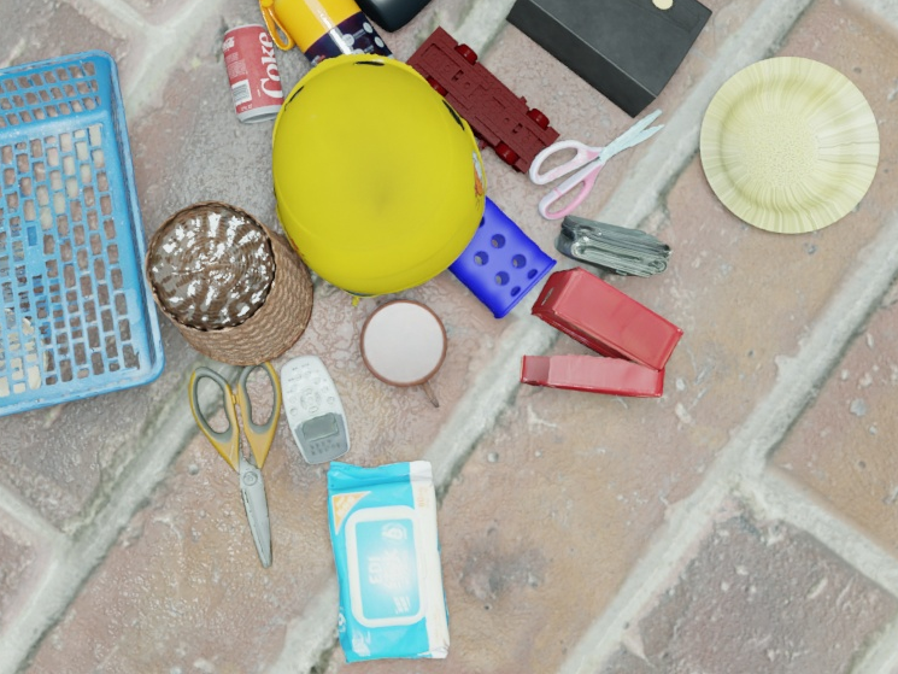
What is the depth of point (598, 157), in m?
1.153
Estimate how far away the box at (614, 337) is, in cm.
111.2
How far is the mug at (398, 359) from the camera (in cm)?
113.8
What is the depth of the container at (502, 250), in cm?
115.1
